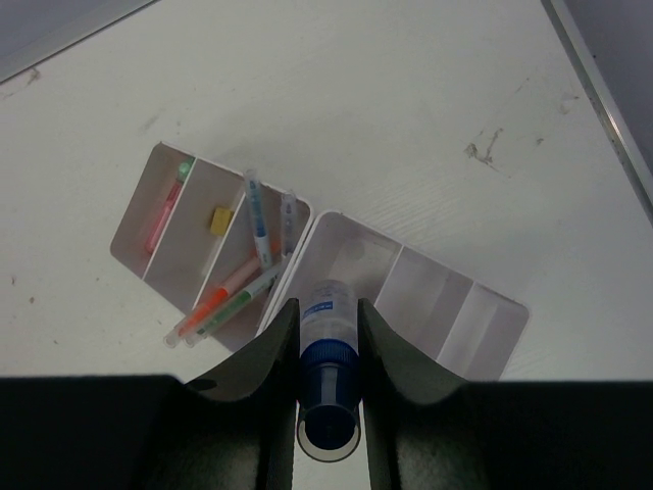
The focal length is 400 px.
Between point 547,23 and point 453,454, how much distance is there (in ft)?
1.311

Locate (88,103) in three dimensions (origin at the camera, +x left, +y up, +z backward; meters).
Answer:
(0.236, 0.141, -0.380)

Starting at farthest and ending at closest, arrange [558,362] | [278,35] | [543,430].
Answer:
[278,35] → [558,362] → [543,430]

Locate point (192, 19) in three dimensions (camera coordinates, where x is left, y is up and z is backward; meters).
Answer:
(0.133, 0.216, -0.370)

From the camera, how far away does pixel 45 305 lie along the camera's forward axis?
0.379 meters

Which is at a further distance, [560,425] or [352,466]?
[352,466]

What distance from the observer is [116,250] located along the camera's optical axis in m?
0.299

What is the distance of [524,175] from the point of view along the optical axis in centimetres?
33.5

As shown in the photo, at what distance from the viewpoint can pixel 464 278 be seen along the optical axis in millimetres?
249

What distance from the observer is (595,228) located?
32.7 cm

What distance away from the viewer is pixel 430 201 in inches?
13.49

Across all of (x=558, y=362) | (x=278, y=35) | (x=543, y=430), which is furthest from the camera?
(x=278, y=35)

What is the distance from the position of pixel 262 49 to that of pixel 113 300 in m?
0.269

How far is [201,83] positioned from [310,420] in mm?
352

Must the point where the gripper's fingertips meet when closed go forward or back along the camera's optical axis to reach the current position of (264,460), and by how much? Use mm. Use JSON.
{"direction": "back", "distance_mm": 79}

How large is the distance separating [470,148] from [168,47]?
0.958 feet

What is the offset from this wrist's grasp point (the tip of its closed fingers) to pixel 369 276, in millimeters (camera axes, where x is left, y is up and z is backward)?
(-31, -3, -194)

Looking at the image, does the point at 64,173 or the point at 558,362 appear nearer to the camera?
the point at 558,362

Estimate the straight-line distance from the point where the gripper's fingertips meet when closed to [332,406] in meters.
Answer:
0.052

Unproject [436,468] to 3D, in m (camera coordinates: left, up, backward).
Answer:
(-0.013, -0.028, -0.051)

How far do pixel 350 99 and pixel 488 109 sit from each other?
11.8 centimetres

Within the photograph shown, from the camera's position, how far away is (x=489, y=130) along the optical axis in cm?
33.9

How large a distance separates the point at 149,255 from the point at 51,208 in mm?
139

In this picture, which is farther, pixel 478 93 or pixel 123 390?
pixel 478 93

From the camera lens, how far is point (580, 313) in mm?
327

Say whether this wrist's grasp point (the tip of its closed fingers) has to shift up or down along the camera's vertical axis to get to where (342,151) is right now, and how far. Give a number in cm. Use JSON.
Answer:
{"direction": "up", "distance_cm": 10.5}

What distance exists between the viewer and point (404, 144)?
1.136ft
